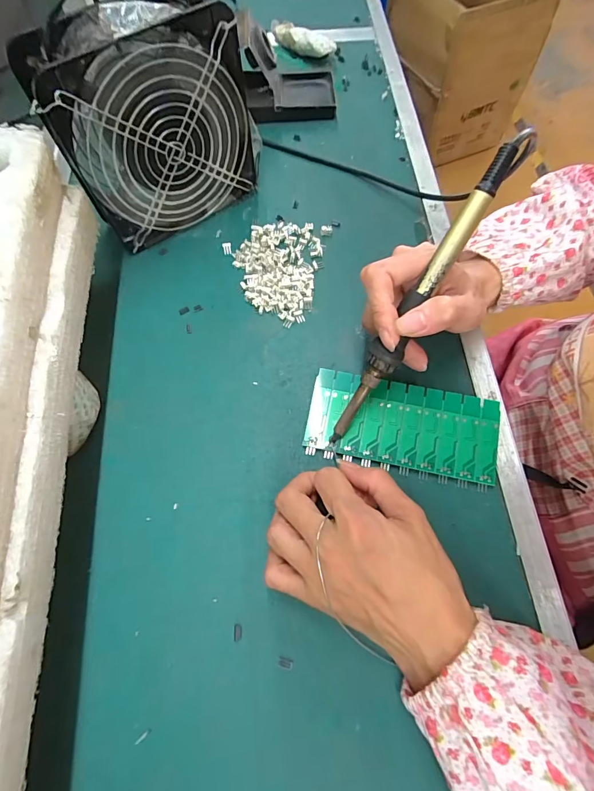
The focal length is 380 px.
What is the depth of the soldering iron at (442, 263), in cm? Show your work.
Edge pixels: (523, 130), (331, 443)
Real size parallel to the image plane ≈ 23.0 cm
Size in the image = √((523 - 331)² + (443 - 130)²) = 367 px
Distance from the camera = focal length · real size / size in the image = 380 · 23.0 / 367 = 23.8 cm
